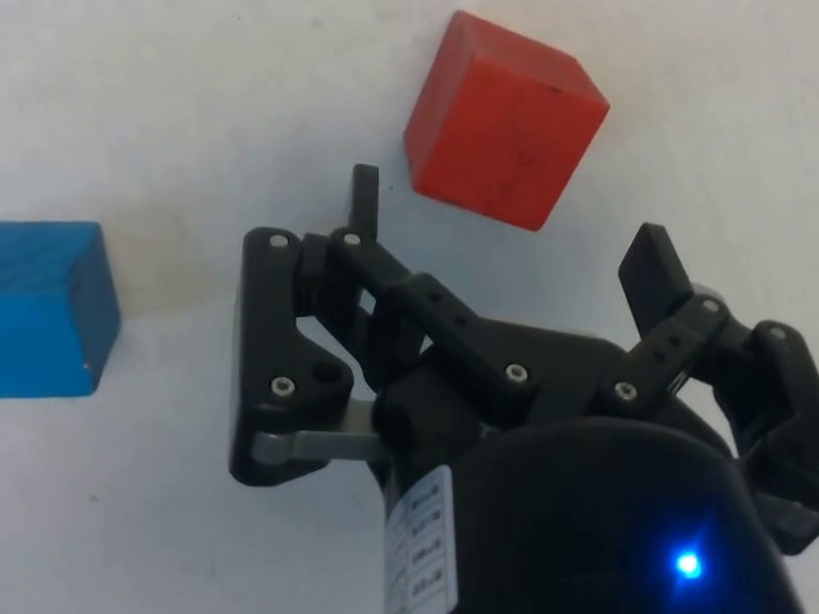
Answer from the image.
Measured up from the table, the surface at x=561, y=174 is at 5.2cm.
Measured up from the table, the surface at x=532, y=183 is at 5.2cm.
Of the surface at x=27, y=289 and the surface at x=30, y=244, the surface at x=27, y=289 is higher.
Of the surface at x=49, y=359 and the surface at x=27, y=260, the surface at x=27, y=260 is lower.
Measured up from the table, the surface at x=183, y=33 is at 0.0cm.
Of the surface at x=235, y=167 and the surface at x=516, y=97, the surface at x=516, y=97 is higher.
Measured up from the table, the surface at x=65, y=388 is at 5.1cm.
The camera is 28.6cm above the table.
